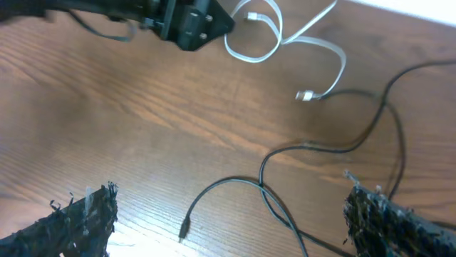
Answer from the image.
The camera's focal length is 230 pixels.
Input: Tell me the sideways offset of the small plug at 186,223 relative to the end effector. A rough figure will do.
Output: Left: 61 millimeters
Input: How far forward must the end effector still travel before its fingertips come level with the small plug at 186,223? A rough figure will do.
Output: 186 millimeters
Input: Up or down from the gripper's aim in the wrist cam: how far to the small plug at 186,223? A rough figure will do.
Output: Down: 208 millimeters
